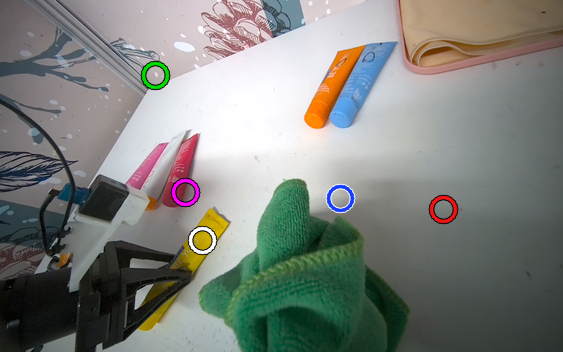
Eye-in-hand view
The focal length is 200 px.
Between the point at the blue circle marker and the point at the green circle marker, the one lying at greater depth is the point at the green circle marker.
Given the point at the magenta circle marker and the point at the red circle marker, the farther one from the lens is the point at the magenta circle marker.
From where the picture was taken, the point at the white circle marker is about 0.25 m away.
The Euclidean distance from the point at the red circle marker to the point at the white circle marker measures 0.25 m.
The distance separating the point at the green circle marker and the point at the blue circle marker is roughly 0.71 m.
